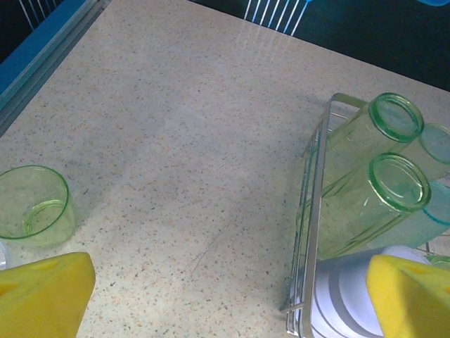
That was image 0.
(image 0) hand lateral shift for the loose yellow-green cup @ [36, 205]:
9.0 inches left
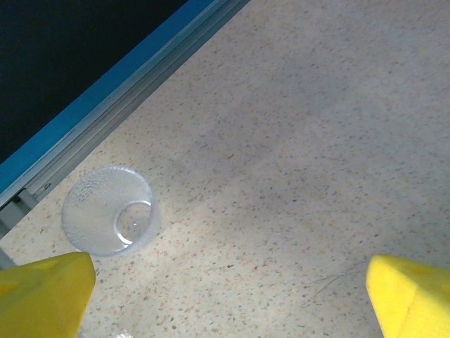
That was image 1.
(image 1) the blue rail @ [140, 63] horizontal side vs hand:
left
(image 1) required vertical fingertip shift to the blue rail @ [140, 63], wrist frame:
1.3 inches up
